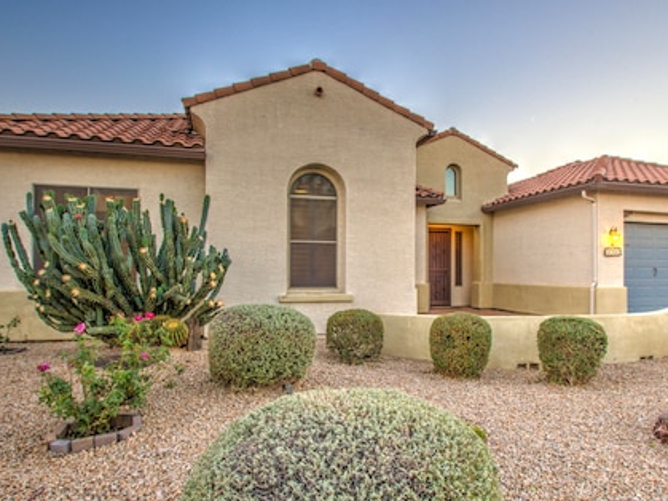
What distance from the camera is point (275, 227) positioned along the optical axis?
9.82 m

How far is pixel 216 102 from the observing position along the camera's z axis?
980 centimetres

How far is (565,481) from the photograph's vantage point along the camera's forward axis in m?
3.42

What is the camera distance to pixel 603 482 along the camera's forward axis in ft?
11.1

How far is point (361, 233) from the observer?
10111 mm

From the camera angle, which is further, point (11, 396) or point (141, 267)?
point (141, 267)

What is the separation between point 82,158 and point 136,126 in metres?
1.76

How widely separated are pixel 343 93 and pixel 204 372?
6.78 meters

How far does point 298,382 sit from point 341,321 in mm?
1941

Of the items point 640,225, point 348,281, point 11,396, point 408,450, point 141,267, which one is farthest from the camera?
point 640,225

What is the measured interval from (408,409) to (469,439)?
312 mm

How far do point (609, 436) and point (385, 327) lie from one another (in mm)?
4832

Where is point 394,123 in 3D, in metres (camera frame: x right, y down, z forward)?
(1.46, -2.94, 10.43)

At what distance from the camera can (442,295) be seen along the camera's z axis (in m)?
15.6

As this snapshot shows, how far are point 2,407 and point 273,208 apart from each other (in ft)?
18.8

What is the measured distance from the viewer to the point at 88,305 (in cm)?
701

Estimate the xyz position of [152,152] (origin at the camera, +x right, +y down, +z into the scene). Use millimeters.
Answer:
(-3662, -1979, 9661)

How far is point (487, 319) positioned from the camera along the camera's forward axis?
7.59 metres

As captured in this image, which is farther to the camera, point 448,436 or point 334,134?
point 334,134

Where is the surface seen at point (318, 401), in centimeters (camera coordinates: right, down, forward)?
(-7, 75, 219)

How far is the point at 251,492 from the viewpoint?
5.78ft

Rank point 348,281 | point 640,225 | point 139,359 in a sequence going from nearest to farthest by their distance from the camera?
point 139,359, point 348,281, point 640,225
